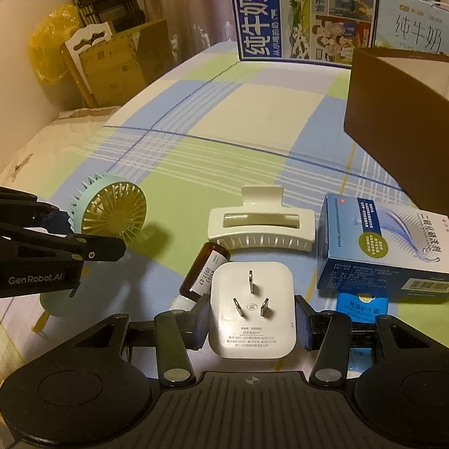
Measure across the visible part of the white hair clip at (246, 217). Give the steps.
Actual size ≈ 8.5 cm
Opposite edges: (209, 216), (315, 219)
Size in pixels = √((315 − 209)² + (219 − 216)²) = 106 px
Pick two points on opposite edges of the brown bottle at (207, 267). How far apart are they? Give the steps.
Actual size ≈ 4.7 cm
Opposite edges: (189, 299), (220, 245)
Size in pixels = √((220 − 189)² + (299 − 245)²) = 62 px
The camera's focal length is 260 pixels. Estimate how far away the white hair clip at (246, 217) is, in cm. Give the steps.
Depth = focal length × actual size ÷ size in pixels = 260 × 8.5 ÷ 106 = 20.8 cm
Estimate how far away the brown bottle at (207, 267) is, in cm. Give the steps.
Depth = focal length × actual size ÷ size in pixels = 260 × 4.7 ÷ 62 = 19.7 cm
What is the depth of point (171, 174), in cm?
28.3
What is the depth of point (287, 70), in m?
0.425
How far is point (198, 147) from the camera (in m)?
0.307
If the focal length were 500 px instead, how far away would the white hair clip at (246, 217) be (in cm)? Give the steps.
Depth = focal length × actual size ÷ size in pixels = 500 × 8.5 ÷ 106 = 40.1 cm
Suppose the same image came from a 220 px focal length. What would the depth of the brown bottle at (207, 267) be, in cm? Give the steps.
Depth = focal length × actual size ÷ size in pixels = 220 × 4.7 ÷ 62 = 16.7 cm
